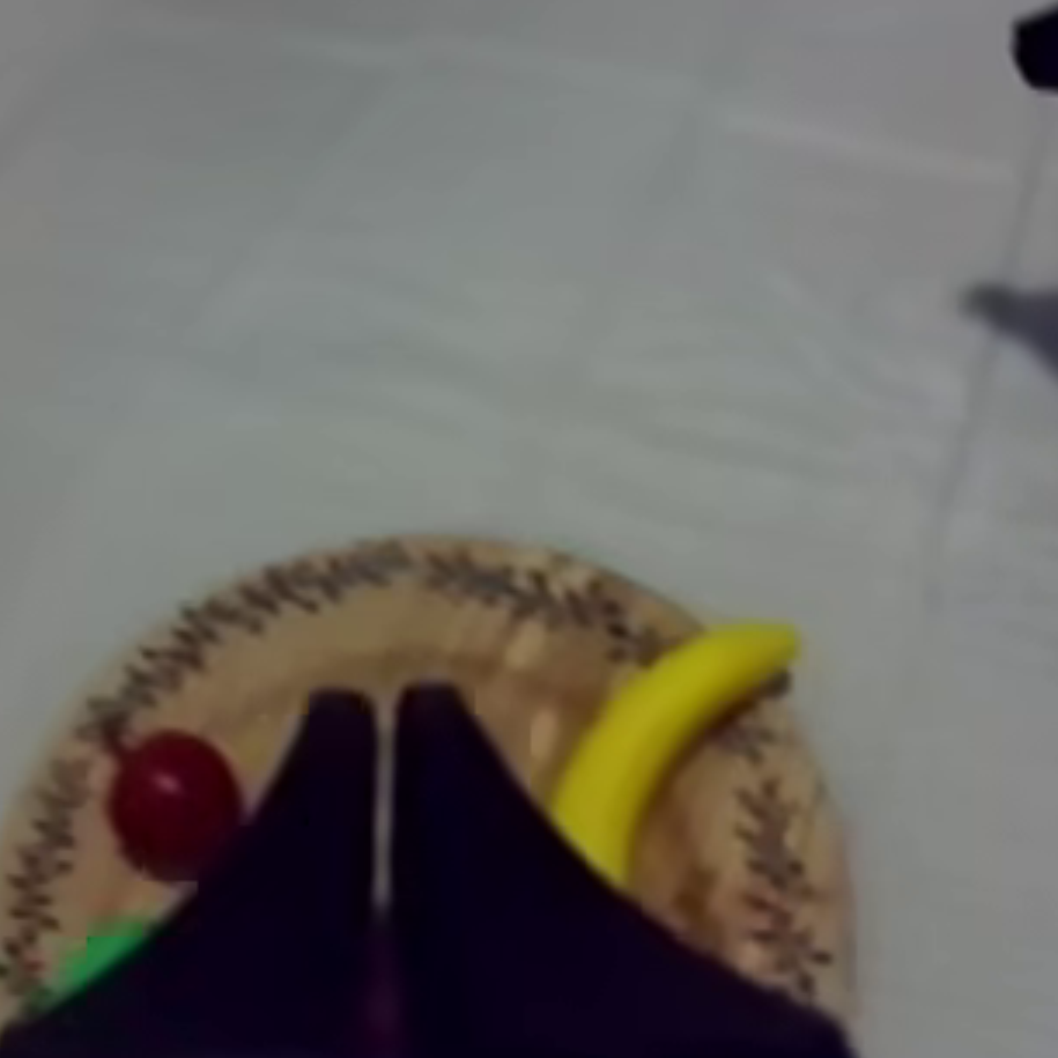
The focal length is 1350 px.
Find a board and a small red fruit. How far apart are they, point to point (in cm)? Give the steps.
Board: at (449, 633), depth ≈ 54.3 cm
Small red fruit: at (175, 803), depth ≈ 48.1 cm
Gap across the image ≈ 11.8 cm
Depth gap = 54.3 − 48.1 = 6.2 cm
Straight-line distance = √(gap across the image² + depth gap²) = √(11.8² + 6.2²) = 13.3 cm
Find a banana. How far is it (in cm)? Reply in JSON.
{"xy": [674, 737], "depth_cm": 46.4}
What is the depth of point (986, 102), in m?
0.62
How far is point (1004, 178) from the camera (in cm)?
59.0
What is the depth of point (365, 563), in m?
0.57
